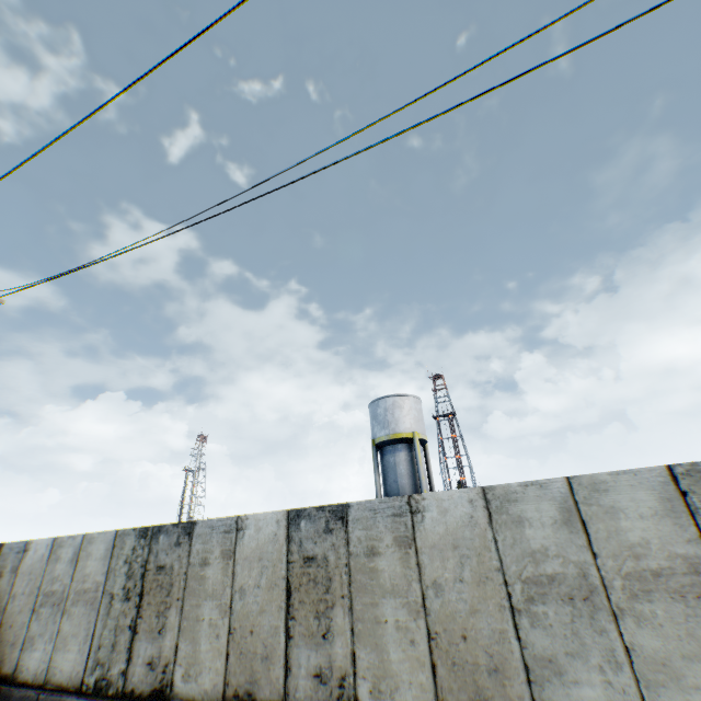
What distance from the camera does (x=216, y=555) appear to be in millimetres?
7094

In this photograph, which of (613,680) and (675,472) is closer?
(613,680)

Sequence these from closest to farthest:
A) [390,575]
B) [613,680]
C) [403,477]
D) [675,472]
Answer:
[613,680] → [675,472] → [390,575] → [403,477]

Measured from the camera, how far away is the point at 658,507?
15.2 feet

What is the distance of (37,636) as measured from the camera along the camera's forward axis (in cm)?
817

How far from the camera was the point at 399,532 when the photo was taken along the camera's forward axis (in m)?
5.83

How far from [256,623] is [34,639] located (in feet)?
20.9

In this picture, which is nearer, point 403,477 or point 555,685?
point 555,685

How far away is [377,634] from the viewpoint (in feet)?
17.6

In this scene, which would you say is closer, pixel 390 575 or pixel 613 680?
pixel 613 680

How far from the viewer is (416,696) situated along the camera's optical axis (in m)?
4.87

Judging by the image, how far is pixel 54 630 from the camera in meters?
8.05

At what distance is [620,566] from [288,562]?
201 inches

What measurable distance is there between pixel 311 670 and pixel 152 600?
3.91 meters

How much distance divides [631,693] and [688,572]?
1.56m

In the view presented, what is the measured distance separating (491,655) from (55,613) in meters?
9.74

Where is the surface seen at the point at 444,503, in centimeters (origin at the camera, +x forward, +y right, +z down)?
(573, 153, 250)

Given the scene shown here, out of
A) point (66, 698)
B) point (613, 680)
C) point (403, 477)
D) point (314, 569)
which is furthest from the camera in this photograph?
point (403, 477)

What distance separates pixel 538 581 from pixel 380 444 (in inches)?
818

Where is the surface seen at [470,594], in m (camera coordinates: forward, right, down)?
(5.09, 1.74, 3.54)

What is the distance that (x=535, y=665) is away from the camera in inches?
177

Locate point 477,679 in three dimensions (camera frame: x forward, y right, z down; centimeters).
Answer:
(468, 169, 439)

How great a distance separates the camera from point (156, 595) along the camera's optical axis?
730 centimetres
